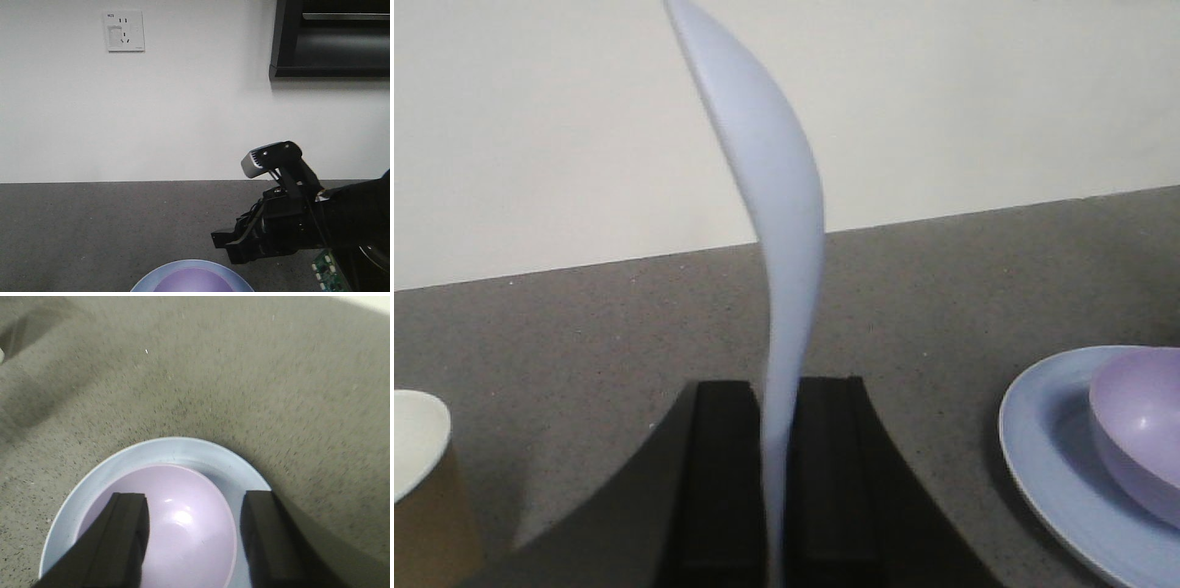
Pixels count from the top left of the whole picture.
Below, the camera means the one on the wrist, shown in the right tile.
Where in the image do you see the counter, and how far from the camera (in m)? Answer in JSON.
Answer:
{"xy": [580, 342], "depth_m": 0.561}

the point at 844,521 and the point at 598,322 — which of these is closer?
the point at 844,521

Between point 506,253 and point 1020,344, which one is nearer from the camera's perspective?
point 1020,344

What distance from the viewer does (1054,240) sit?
0.685 m

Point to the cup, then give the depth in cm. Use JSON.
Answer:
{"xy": [420, 488], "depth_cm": 25.4}

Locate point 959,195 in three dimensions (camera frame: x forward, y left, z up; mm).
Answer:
(746, -227, 95)

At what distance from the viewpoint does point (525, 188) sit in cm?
63.8

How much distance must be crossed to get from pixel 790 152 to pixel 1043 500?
34.5cm

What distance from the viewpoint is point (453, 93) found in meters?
0.581

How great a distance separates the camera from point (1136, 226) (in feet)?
2.312

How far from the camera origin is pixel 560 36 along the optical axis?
0.576m

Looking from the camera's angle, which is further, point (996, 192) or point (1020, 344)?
point (996, 192)

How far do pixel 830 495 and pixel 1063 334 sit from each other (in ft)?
1.673

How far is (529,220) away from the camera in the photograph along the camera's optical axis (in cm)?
65.6

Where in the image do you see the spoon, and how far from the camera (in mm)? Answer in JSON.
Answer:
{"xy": [774, 220], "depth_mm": 86}

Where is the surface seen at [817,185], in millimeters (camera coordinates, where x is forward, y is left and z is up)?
(92, -6, 13)

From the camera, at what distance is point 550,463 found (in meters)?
0.433

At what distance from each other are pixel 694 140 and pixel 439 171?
255 mm

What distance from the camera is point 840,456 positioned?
3.57 inches

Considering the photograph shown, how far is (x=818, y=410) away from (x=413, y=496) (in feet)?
0.741
